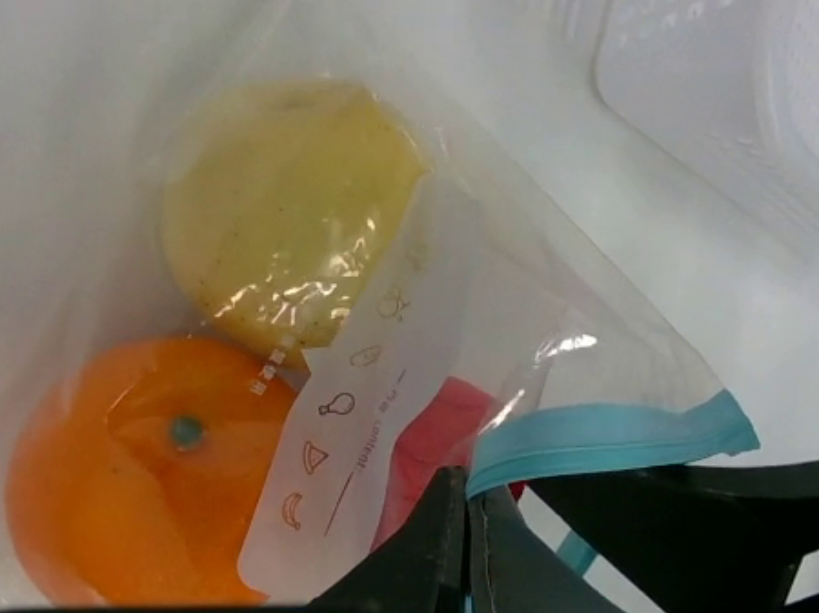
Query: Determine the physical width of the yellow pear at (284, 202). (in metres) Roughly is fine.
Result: 0.07 m
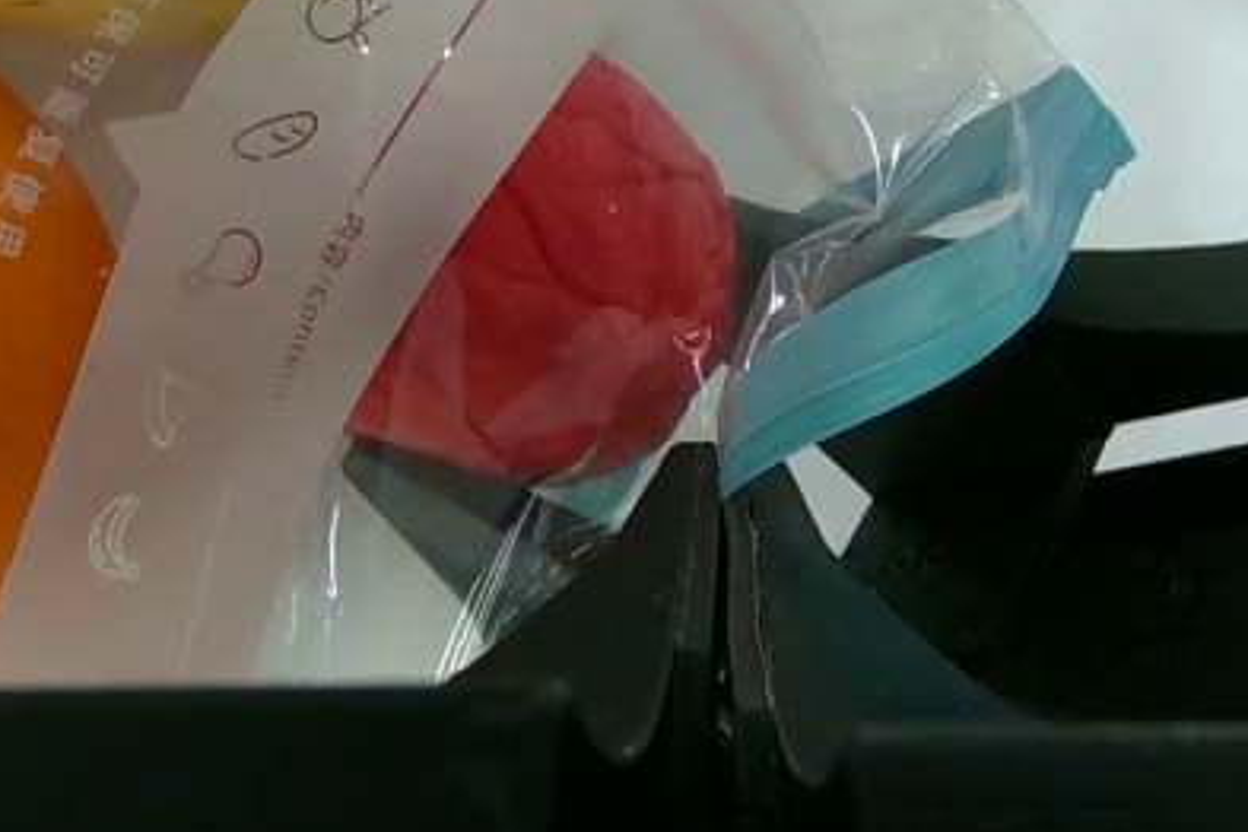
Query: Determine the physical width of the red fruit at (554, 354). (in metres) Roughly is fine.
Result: 0.04 m
